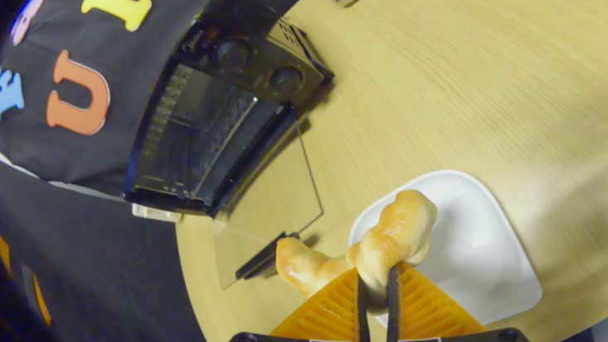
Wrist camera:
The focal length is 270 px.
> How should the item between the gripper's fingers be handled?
Grip it gently to avoid squashing it.
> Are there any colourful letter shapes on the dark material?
Yes, there are.
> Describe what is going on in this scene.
A gripper with orange fingers is at a golden-brown bread roll, over a light wood-coloured table with a white plate. A black toaster oven with its glass door open stands nearby. Dark material with bright foam-like letters is behind it.
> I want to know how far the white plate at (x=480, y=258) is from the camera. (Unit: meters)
~0.144 m
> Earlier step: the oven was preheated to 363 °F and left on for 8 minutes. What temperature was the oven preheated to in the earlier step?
It was preheated to 363 °F.
